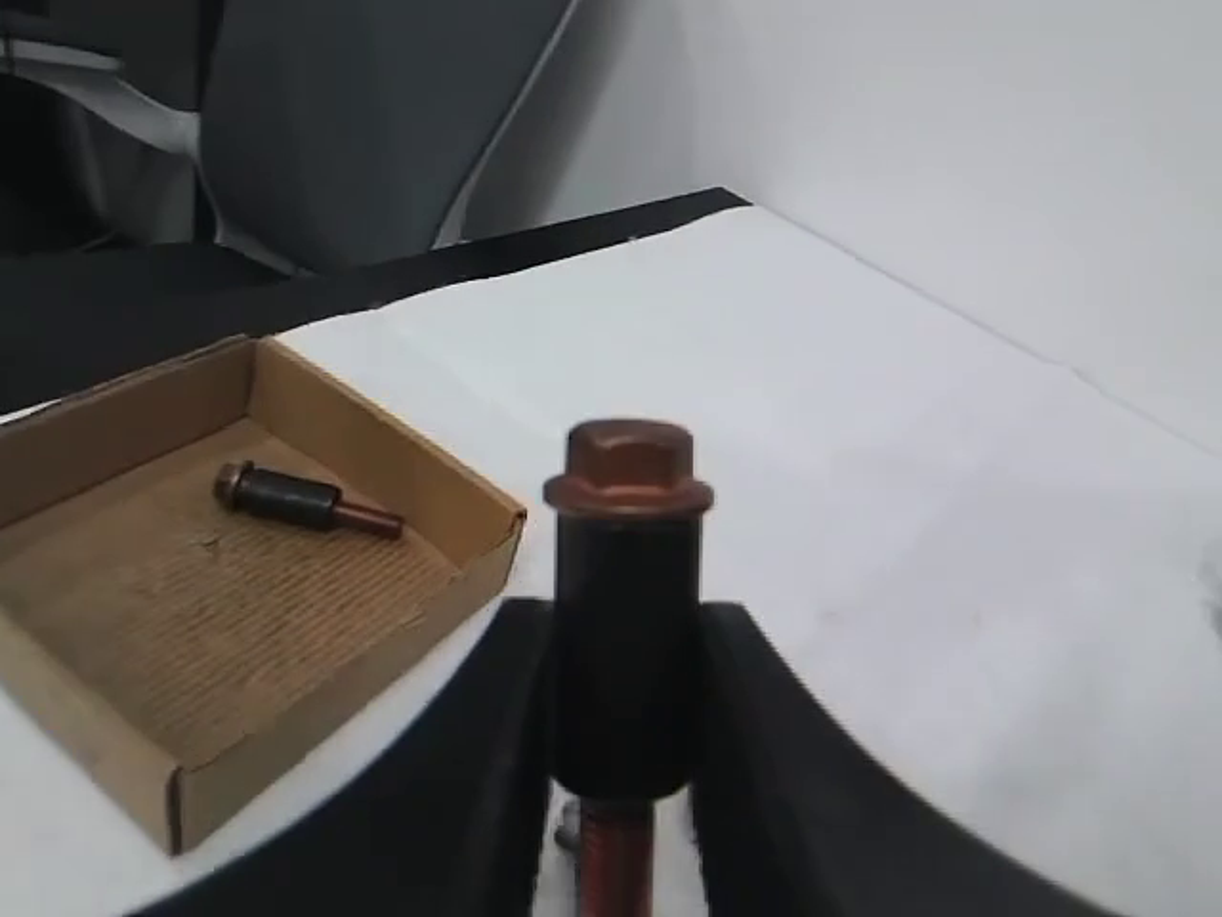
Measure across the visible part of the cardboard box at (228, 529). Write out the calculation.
True size ≈ 15.6 cm
Opposite edges: (22, 707), (374, 405)
Apparent size = √((374 − 22)² + (707 − 405)²) = 464 px
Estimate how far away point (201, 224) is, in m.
1.124
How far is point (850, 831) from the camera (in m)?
0.070
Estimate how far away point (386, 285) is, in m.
0.536
